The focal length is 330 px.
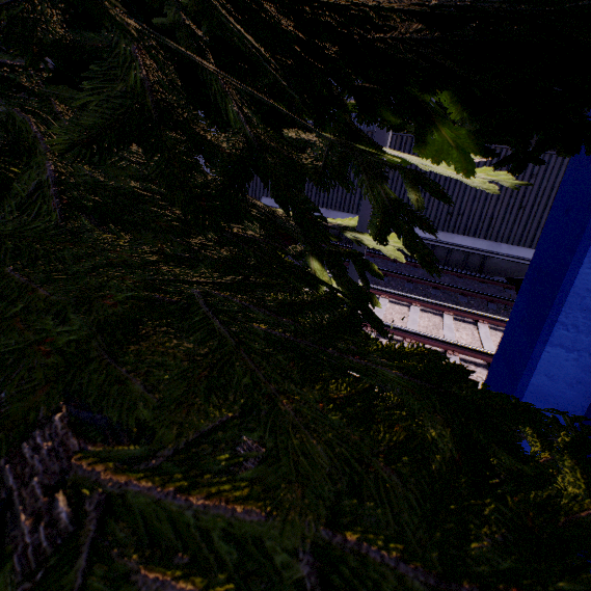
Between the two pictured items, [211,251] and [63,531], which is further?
[211,251]

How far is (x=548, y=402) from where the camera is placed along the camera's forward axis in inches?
108

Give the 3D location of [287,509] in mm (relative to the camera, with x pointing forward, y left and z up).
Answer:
(458, 10, -287)

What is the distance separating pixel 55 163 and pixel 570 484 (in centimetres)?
203

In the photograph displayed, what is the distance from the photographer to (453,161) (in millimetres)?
2446

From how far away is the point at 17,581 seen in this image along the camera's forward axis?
399 mm

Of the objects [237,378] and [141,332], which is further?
[141,332]

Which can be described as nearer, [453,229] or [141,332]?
[141,332]

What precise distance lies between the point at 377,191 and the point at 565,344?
201cm

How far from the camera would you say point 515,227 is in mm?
8533

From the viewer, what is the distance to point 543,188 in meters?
8.05

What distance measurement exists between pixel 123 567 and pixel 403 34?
1898 millimetres

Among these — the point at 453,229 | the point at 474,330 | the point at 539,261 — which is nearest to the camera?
the point at 539,261

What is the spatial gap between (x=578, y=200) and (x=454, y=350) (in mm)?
3909

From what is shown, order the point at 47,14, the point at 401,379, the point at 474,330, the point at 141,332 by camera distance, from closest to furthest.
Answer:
the point at 141,332
the point at 401,379
the point at 47,14
the point at 474,330

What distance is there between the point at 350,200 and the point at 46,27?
9.24m

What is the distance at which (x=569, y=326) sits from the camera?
251 cm

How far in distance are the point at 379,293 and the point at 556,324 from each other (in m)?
5.90

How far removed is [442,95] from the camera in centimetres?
192

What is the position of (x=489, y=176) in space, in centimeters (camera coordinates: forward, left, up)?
(283, -171, 106)

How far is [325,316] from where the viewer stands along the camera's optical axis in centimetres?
120

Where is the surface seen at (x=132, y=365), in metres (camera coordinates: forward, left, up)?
(0.68, 0.32, -0.14)

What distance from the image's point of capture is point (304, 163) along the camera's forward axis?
1.76 m
